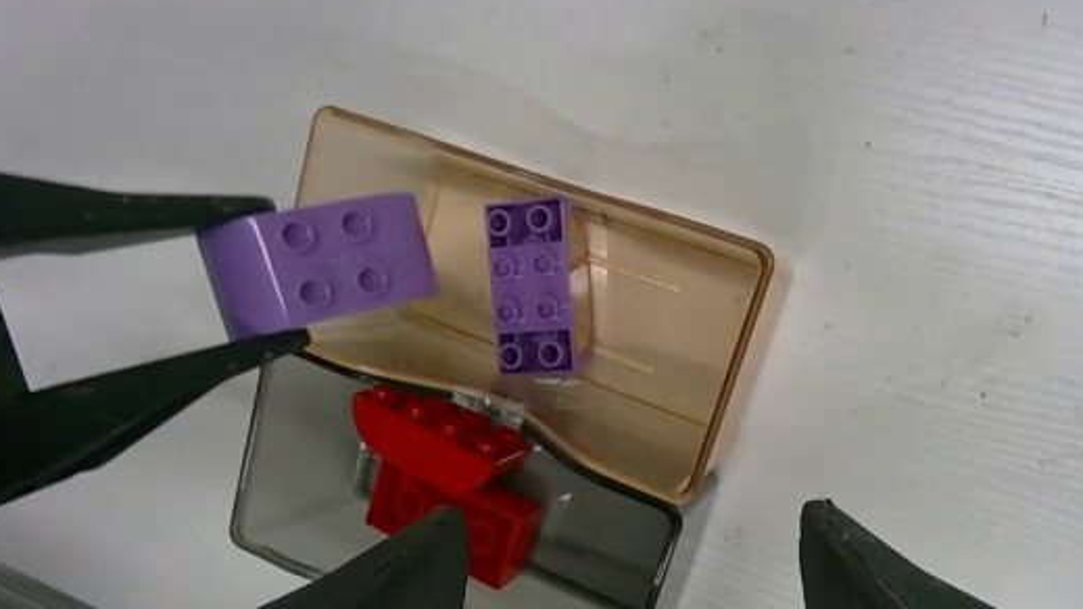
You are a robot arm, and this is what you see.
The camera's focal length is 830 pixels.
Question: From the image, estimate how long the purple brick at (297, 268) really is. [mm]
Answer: 58 mm

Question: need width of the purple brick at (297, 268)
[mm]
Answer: 30 mm

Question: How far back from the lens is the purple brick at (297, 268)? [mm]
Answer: 222 mm

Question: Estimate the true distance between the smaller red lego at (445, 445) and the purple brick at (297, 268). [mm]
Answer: 97 mm

